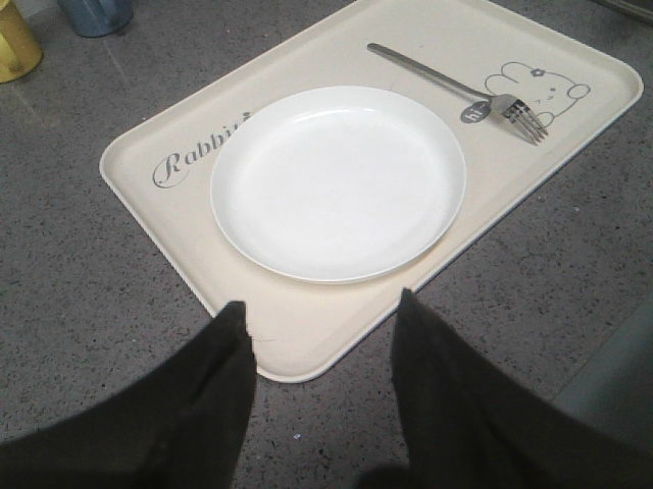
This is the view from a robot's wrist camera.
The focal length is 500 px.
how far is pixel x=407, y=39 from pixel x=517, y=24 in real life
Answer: approximately 10.0 cm
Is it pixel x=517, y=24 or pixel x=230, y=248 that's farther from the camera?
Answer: pixel x=517, y=24
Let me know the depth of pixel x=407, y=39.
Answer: approximately 47.1 cm
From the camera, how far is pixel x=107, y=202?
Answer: approximately 39.2 cm
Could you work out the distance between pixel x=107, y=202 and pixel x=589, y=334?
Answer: approximately 34.7 cm
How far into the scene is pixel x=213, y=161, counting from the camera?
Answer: approximately 40.4 cm
